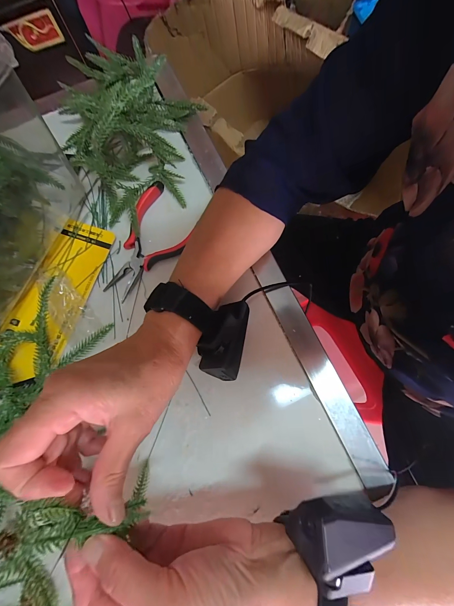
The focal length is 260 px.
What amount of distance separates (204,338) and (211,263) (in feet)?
0.21

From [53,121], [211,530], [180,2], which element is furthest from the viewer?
[180,2]

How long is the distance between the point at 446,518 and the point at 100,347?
0.34 meters

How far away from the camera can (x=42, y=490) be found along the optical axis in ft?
0.46

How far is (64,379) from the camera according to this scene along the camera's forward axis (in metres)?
0.15

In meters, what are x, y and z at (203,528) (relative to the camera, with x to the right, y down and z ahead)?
(-0.017, 0.167, 0.186)

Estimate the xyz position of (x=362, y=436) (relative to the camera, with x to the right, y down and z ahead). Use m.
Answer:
(0.131, 0.131, 0.245)

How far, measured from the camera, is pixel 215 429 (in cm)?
25.4

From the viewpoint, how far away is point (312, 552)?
0.14 metres

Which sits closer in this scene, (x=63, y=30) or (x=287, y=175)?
(x=287, y=175)

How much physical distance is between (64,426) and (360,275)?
0.42 meters

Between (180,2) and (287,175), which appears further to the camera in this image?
(180,2)

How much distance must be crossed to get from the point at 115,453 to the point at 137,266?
0.621ft

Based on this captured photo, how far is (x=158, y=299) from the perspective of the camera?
0.687 ft

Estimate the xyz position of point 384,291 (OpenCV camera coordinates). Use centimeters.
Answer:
(20.3, -1.3, 33.3)

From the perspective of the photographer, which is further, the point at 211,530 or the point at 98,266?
the point at 98,266

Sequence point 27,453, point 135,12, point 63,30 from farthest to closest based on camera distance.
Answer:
point 135,12, point 63,30, point 27,453

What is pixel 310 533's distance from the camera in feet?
0.46

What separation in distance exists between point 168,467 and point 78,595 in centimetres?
10.6

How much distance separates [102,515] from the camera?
151 millimetres

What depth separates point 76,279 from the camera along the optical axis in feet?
0.98

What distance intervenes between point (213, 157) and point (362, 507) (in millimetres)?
372

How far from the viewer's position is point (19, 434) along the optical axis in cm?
13.7
